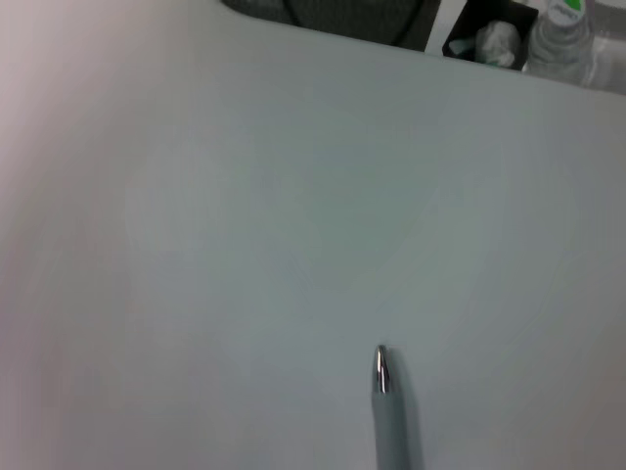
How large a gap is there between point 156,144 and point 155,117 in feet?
0.044

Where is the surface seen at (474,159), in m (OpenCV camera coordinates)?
(0.067, -0.031, 0.237)

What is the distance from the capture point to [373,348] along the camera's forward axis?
24.2 centimetres

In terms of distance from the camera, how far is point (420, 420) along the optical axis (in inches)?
9.20

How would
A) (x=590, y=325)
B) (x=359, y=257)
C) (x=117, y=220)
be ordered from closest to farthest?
1. (x=590, y=325)
2. (x=359, y=257)
3. (x=117, y=220)

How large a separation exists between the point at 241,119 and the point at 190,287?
0.080m

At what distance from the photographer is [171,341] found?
0.272m

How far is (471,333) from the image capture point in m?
0.231

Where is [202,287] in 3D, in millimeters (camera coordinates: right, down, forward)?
(-47, 23, 270)

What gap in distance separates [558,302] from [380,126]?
98 millimetres

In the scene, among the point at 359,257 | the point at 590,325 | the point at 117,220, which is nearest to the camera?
the point at 590,325

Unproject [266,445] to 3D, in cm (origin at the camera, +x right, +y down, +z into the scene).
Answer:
(-1.7, 8.8, 25.3)

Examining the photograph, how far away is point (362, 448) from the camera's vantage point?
24.0 cm

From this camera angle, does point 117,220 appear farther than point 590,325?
Yes

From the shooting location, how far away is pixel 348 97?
25.6 cm

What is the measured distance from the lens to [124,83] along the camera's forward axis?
0.965 feet

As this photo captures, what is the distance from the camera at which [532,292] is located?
0.225m

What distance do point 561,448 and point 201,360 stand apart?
14.9 cm

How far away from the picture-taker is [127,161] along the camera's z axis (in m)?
0.289

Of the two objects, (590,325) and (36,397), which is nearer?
(590,325)

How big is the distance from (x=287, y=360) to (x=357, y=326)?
3.4 cm

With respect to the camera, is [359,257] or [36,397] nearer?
[359,257]
